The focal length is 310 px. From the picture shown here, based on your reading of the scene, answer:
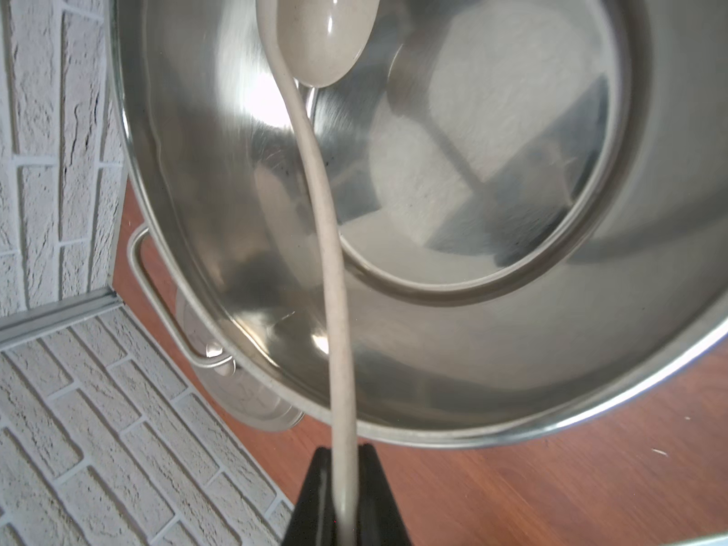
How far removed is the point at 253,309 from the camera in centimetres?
19.9

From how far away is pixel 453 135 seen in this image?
24.4 centimetres

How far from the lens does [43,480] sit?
1.292ft

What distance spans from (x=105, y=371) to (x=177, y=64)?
0.574 metres

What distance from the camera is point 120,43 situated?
0.491ft

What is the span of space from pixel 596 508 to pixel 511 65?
0.356 m

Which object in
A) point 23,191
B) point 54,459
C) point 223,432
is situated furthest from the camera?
point 223,432

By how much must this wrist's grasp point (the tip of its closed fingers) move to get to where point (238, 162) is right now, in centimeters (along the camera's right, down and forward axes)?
(-8.4, -12.6, 12.1)

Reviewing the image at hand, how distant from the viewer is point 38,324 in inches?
19.31

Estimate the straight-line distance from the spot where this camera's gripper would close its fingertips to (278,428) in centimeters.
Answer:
40.6

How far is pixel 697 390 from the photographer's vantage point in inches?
9.06

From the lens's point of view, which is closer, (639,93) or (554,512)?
(639,93)

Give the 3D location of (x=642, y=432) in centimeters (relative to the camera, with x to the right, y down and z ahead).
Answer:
(21.9, 11.8, 25.2)

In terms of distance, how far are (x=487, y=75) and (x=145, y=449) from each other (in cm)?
66.2

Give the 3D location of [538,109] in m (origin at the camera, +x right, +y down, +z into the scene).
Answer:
(0.117, -0.103, 0.218)

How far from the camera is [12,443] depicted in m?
0.397

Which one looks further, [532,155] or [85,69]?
[85,69]

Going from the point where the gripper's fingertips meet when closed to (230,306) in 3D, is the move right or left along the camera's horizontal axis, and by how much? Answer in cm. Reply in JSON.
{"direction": "left", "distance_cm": 8.0}

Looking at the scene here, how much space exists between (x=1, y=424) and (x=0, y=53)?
454 millimetres

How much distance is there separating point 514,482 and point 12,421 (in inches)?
26.44

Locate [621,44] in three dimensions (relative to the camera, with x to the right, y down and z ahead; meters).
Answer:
(0.149, -0.125, 0.192)

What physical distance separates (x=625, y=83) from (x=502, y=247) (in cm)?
11.3

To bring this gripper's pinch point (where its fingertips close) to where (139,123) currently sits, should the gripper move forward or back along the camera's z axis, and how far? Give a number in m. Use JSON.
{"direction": "forward", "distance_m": 0.072}

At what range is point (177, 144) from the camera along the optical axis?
7.27 inches

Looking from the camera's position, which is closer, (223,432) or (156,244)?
(156,244)

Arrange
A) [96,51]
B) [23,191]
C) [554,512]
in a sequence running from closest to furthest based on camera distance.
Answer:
1. [554,512]
2. [96,51]
3. [23,191]

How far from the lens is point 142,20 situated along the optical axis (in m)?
0.154
